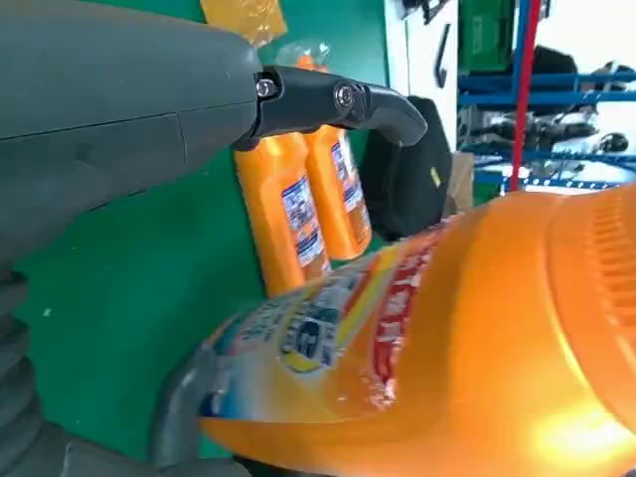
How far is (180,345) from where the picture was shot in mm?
411

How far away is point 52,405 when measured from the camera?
1.004ft

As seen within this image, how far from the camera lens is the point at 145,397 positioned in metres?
0.380

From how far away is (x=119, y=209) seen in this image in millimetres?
342
